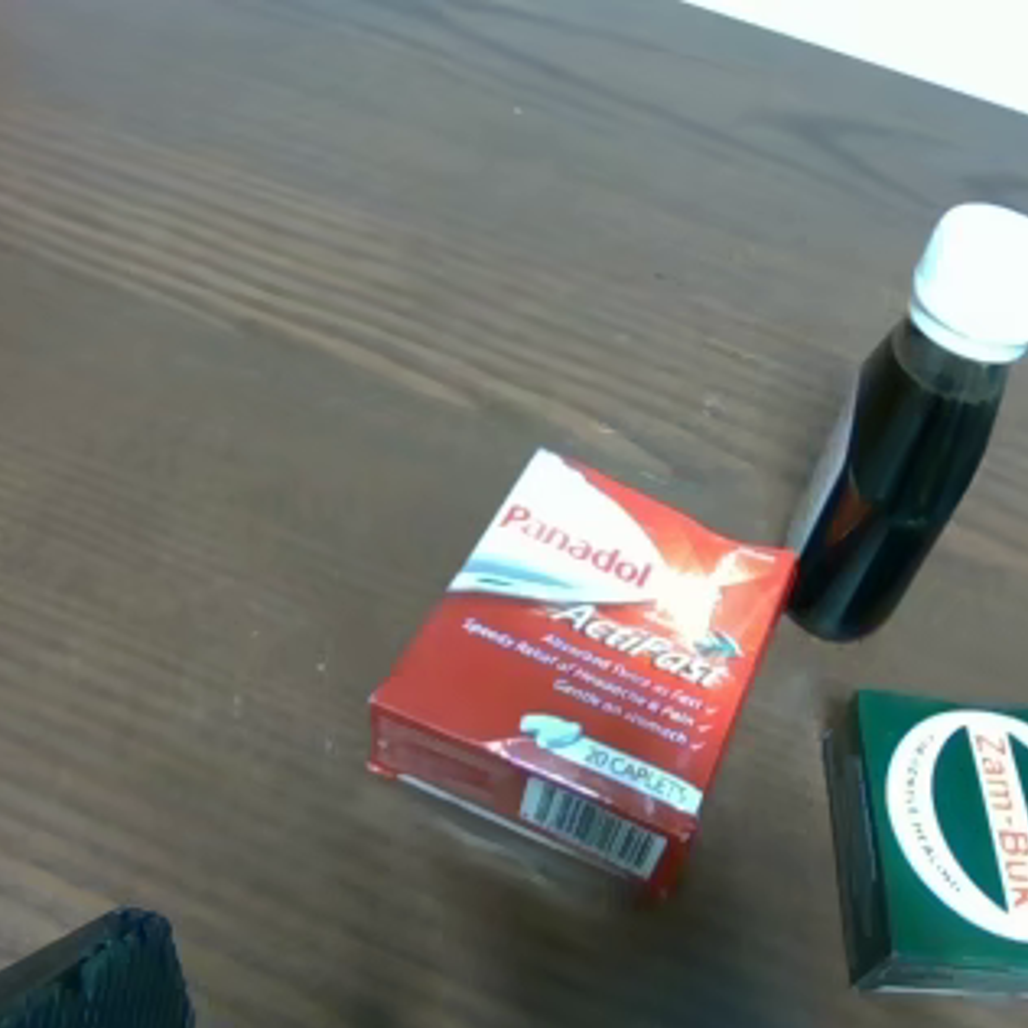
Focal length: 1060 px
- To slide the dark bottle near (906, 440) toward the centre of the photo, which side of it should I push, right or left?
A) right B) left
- A) right
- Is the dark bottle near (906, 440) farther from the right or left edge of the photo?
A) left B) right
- A) left
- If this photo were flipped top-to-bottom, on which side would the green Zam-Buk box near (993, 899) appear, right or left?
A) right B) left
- A) right
